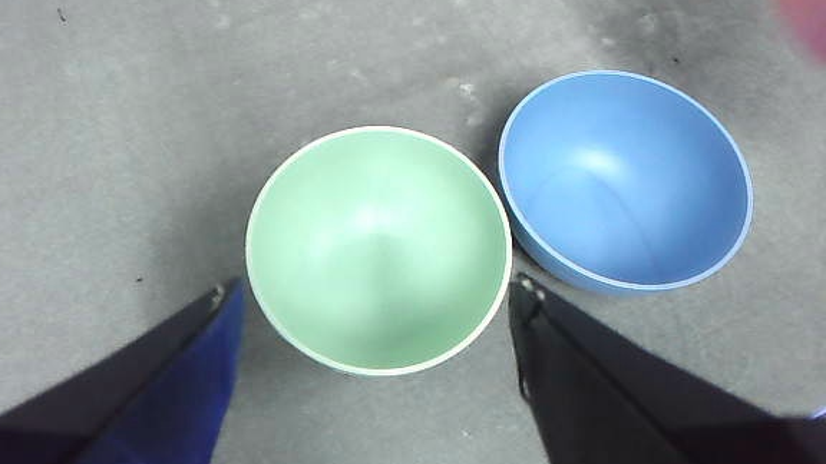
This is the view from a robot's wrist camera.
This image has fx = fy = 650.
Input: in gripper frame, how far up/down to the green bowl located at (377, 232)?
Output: Down by 126mm.
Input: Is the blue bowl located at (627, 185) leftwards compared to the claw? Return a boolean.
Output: False
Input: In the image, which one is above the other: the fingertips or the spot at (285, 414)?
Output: The fingertips.
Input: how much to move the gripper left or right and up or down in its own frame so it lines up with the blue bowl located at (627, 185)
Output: Right by 176mm, down by 103mm.
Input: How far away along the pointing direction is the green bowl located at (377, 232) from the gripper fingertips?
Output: Approximately 283mm.
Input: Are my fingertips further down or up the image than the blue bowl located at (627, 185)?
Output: Down.
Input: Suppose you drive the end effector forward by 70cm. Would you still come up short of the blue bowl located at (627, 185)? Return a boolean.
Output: False
